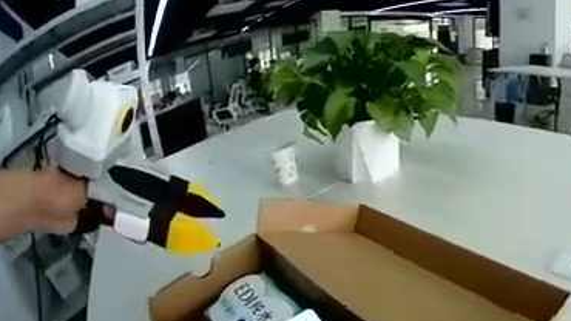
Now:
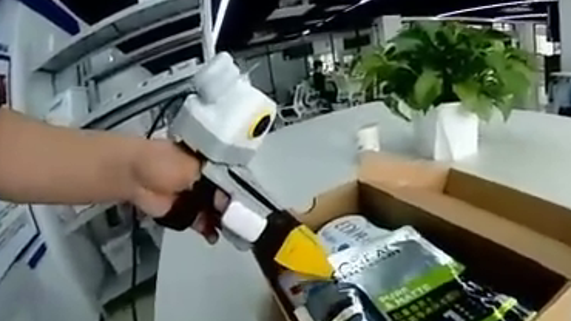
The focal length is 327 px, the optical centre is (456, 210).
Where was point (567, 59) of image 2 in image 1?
[505, 53]
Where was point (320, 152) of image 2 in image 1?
[240, 171]
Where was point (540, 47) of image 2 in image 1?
[479, 41]
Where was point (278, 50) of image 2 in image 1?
[217, 47]
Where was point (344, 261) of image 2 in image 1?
out of view
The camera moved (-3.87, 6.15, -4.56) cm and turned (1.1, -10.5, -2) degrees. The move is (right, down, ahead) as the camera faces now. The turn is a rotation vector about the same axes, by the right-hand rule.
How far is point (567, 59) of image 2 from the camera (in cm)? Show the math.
In image 1: (505, 53)
Lens distortion: too large to triangulate
Depth by eye: about 434.0 cm
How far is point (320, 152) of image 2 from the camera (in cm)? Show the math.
In image 1: (240, 171)
Lens distortion: too large to triangulate
Depth by eye: about 86.9 cm
